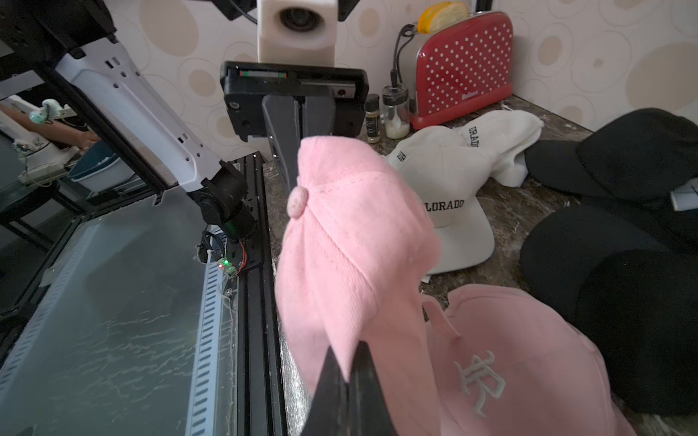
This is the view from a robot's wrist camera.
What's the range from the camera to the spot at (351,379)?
Approximately 2.9in.

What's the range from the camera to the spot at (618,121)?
Approximately 15.2in.

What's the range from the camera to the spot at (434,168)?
Approximately 15.0in.

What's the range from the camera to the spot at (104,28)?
Approximately 11.7in.

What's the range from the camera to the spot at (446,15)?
Approximately 21.3in.

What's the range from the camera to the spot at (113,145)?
Approximately 23.7in.

